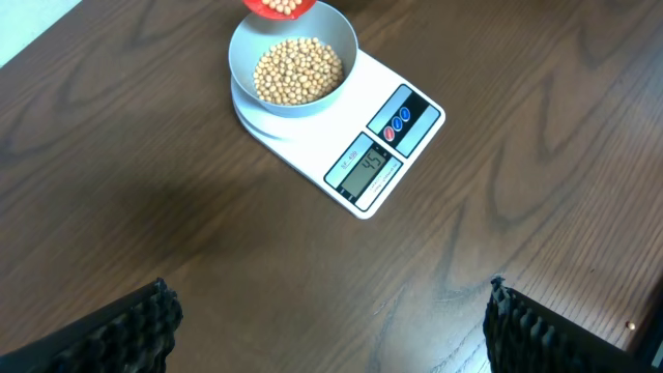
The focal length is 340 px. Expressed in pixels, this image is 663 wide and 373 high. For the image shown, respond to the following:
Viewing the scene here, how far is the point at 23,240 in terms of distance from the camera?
0.346 meters

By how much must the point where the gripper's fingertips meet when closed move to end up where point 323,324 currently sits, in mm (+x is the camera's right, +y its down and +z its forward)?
(-8, 98, 224)

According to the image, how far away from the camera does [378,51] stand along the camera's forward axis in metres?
0.403

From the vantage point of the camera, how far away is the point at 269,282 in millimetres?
331

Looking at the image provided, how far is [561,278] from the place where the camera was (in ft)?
1.072

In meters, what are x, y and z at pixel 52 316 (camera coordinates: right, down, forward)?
(-0.274, 0.127, 0.324)

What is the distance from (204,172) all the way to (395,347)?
262 millimetres

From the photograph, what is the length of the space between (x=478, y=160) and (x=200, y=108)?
0.316 meters

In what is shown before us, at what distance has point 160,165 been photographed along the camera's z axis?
36.7 centimetres

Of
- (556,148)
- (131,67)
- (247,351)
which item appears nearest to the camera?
(247,351)

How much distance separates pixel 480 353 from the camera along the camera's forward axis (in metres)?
0.310

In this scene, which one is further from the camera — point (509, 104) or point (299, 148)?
point (509, 104)

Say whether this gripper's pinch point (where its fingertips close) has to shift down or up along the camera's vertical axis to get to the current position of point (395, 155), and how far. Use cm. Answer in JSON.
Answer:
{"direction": "up", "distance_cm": 6.6}

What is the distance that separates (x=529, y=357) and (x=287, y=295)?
0.270 meters

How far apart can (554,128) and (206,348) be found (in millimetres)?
429

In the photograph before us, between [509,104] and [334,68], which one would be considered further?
[509,104]

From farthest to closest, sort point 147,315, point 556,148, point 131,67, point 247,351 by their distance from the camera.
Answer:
point 131,67 → point 556,148 → point 247,351 → point 147,315

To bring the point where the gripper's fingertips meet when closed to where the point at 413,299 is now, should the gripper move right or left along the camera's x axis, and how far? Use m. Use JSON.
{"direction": "right", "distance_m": 0.078}

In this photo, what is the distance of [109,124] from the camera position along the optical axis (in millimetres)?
381

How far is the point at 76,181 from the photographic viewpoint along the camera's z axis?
36.3 cm

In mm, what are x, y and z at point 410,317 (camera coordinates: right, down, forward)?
(74, 125, 319)

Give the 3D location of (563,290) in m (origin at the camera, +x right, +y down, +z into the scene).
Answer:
(0.223, 0.101, 0.324)

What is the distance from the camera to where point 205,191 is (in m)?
0.358

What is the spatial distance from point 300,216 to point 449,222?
0.499 feet

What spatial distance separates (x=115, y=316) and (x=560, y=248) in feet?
1.254

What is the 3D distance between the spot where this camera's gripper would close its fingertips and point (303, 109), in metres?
0.234

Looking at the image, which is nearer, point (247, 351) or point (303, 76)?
point (247, 351)
